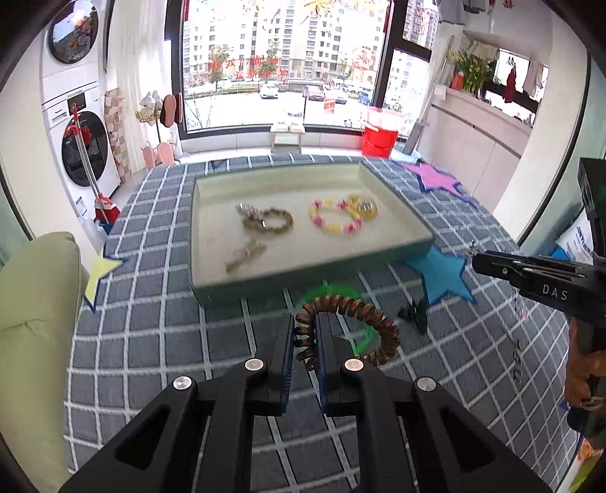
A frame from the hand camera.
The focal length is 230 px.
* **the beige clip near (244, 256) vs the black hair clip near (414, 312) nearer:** The black hair clip
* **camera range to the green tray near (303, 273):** 8.6 in
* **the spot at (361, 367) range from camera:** 3.0 in
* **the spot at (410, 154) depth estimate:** 74.0 in
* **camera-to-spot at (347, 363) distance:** 3.0 in
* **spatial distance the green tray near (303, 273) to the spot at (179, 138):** 80.3 in
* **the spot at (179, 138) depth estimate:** 62.9 in
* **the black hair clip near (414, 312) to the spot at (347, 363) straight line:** 6.6 in
